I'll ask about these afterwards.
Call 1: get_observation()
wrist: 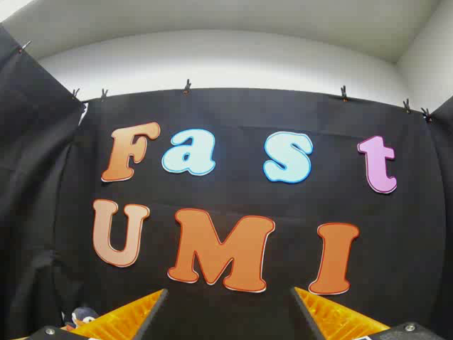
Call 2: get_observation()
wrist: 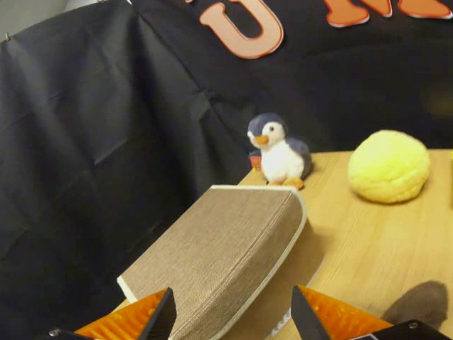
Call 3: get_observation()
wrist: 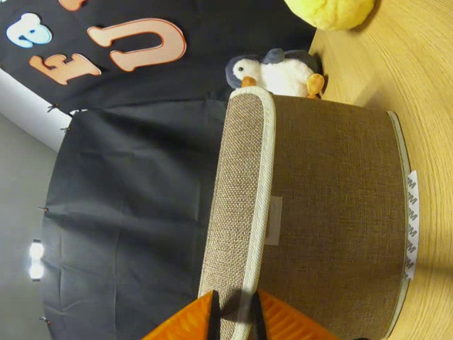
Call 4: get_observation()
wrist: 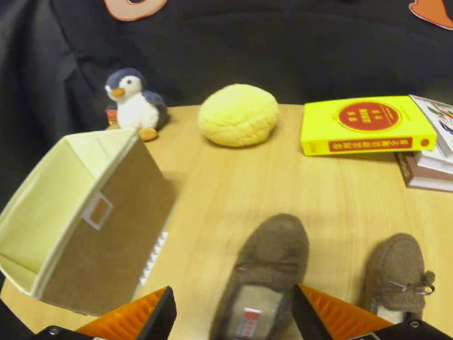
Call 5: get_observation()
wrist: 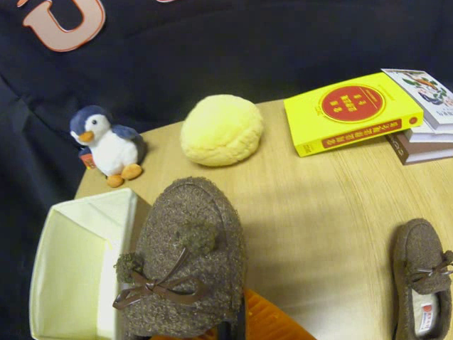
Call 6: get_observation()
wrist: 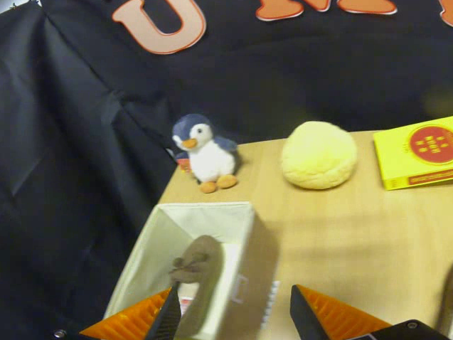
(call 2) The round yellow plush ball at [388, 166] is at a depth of 1.1 ft.
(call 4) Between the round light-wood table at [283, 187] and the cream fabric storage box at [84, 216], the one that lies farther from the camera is the round light-wood table.
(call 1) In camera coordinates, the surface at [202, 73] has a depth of 6.0 ft.
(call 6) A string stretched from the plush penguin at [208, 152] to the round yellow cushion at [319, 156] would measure 0.9 ft.
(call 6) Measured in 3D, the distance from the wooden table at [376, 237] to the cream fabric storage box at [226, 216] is 0.9 ft.
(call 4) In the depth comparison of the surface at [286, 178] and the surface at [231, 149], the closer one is the surface at [286, 178].
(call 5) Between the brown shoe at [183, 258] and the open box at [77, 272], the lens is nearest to the brown shoe.
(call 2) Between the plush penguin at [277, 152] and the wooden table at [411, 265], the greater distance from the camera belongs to the plush penguin.
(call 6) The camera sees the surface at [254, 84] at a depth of 2.2 ft.
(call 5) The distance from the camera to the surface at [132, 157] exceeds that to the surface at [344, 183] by 0.5 ft.
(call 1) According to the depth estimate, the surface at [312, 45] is 6.4 ft from the camera.
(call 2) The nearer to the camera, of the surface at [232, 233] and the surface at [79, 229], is the surface at [232, 233].
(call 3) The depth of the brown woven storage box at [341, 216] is 0.5 ft.
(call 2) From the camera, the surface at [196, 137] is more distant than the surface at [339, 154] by 1.4 ft.
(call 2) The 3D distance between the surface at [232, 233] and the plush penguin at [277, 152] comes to 1.1 ft.
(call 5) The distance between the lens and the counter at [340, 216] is 1.1 ft.
